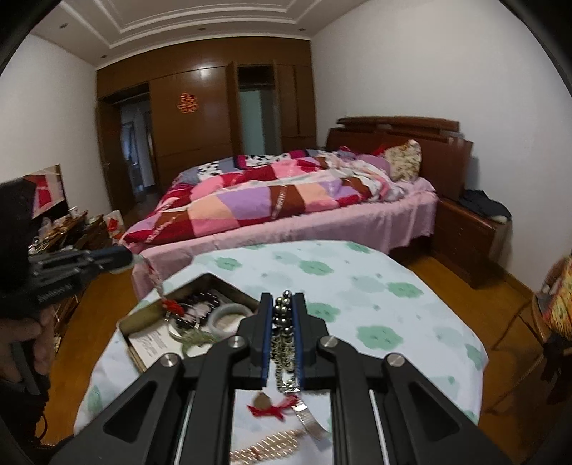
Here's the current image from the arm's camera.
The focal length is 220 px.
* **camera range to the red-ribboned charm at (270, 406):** 204 millimetres
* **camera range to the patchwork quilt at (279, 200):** 1062 millimetres
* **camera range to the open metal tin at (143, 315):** 293 millimetres
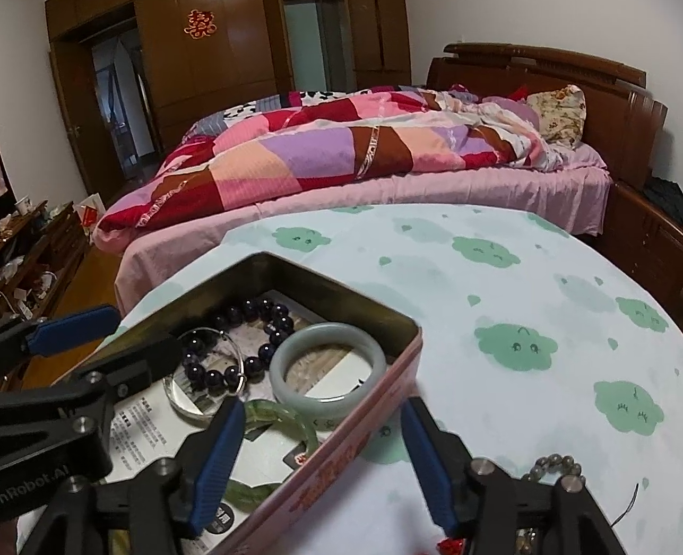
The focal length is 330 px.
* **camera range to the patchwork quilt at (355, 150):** 874 millimetres
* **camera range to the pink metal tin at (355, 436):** 142 millimetres
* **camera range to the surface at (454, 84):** 2109 millimetres
